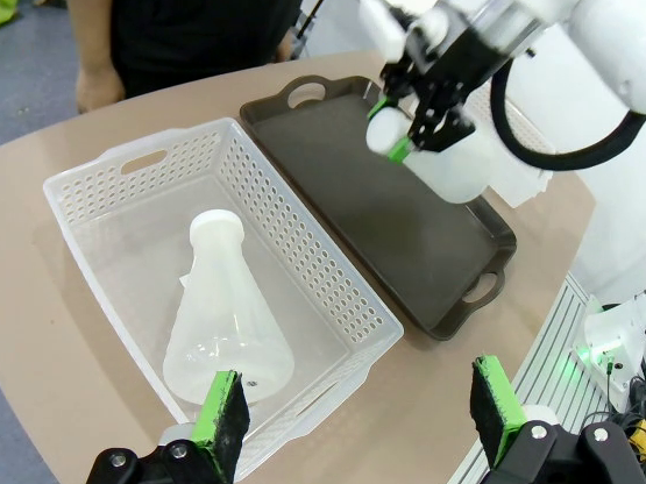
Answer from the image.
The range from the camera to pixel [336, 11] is 76.0 inches.
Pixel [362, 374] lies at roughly 13.4 inches from the camera.
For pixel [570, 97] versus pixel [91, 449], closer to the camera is pixel [91, 449].
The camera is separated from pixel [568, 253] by 28.9 inches.
